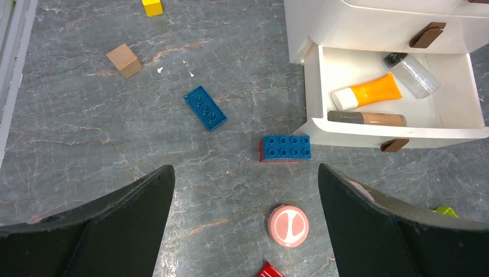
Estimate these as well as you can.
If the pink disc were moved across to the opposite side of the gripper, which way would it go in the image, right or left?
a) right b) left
b) left

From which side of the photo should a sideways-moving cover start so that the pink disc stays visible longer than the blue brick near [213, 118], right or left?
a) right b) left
b) left

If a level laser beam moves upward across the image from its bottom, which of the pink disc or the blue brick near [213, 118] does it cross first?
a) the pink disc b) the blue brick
a) the pink disc

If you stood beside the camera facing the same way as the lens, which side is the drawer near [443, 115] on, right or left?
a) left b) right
b) right

